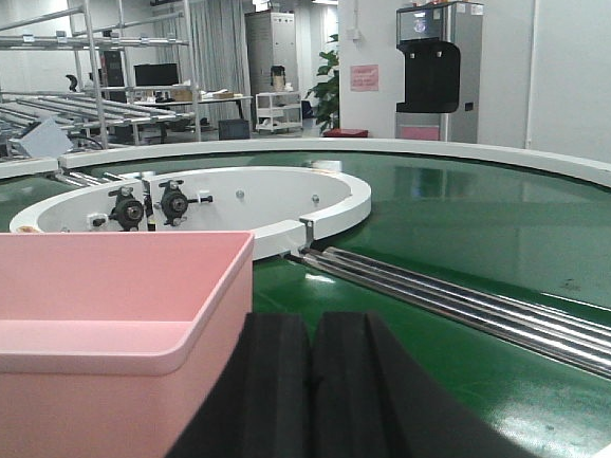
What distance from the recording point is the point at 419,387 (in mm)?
88

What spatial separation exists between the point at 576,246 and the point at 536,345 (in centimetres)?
30.7

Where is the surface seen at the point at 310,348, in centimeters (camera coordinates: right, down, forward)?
(0.1, 2.3, 10.3)

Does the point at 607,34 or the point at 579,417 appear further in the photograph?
the point at 607,34

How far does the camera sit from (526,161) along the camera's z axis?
1285 mm

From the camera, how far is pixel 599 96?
298.1 centimetres

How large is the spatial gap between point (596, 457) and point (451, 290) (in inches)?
10.92

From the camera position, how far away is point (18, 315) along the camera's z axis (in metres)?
0.585

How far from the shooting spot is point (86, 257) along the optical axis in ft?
1.848

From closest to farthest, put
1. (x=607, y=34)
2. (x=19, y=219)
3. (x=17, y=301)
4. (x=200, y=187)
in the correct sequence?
(x=17, y=301), (x=19, y=219), (x=200, y=187), (x=607, y=34)

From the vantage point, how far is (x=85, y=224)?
40.22 inches

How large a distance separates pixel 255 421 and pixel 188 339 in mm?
274

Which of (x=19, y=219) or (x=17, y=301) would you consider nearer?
(x=17, y=301)

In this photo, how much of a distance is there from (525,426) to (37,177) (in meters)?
1.386

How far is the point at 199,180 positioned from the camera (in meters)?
1.205

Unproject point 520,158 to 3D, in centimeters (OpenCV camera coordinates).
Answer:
(53.9, -17.8, 130.6)

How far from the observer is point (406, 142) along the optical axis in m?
1.588
